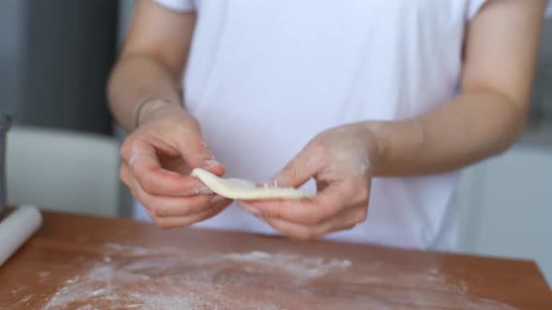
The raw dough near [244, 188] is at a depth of sixty-four centimetres.
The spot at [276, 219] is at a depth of sixty-two centimetres.
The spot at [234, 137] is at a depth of eighty-two centimetres.
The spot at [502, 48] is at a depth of seventy-six centimetres.
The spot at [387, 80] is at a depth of seventy-eight centimetres.
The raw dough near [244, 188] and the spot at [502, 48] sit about twenty-seven centimetres from each other.
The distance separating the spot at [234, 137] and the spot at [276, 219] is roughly twenty-one centimetres.
